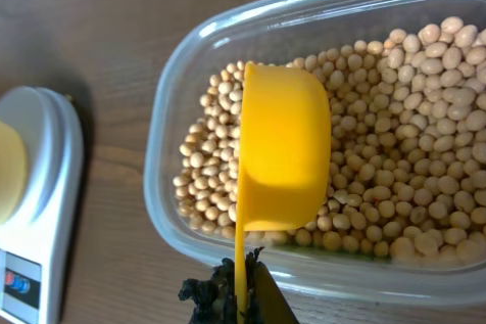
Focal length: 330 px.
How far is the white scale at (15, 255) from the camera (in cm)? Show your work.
True size: about 21.7 cm
Opposite edges: (6, 318), (41, 88)
Apparent size = sqrt((41 - 6)^2 + (318 - 88)^2) = 233 px
Depth = focal length * true size / apparent size = 330 * 21.7 / 233 = 30.7 cm
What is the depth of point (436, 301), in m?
0.102
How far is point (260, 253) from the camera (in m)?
0.131
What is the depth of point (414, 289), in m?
0.105
